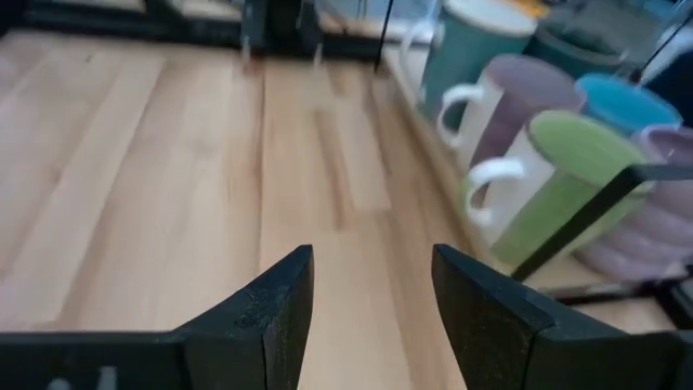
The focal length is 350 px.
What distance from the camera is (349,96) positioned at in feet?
1.650

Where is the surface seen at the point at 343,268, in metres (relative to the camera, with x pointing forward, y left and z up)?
(0.315, 0.001, -0.065)

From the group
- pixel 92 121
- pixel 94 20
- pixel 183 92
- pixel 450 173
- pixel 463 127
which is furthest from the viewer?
pixel 94 20

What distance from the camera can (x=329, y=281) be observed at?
304mm

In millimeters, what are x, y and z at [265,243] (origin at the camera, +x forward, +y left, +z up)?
(319, 72, -43)

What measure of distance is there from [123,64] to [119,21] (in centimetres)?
9.8

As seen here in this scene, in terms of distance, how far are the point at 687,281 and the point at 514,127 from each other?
0.242m

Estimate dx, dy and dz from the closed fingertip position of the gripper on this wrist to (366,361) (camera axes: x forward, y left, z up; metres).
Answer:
(0.155, -0.006, -0.107)

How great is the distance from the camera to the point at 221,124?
0.418 metres

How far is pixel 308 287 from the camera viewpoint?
0.091 m

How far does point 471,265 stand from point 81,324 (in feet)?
0.922

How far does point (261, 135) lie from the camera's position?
416mm

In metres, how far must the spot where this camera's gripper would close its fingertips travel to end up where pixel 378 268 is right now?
0.218

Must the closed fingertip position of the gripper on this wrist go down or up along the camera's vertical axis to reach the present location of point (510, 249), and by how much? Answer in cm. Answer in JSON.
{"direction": "down", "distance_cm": 2.3}

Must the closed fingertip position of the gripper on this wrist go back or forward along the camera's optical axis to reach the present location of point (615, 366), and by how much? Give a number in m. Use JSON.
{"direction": "back", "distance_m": 0.065}

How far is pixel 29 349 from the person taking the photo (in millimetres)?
34

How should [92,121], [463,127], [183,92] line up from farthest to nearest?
1. [183,92]
2. [92,121]
3. [463,127]

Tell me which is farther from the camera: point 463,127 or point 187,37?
point 187,37

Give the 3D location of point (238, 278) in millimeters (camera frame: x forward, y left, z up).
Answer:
(291, 88, -69)

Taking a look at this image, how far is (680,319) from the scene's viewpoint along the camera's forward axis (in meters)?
0.330

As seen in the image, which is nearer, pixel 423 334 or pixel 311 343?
pixel 311 343

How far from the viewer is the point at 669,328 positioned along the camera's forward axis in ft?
1.082

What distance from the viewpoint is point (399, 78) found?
47.0 centimetres

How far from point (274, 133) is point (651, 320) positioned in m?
0.436

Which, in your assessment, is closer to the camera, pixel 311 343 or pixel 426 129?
pixel 311 343

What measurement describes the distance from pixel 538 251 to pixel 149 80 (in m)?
0.478

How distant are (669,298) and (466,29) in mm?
329
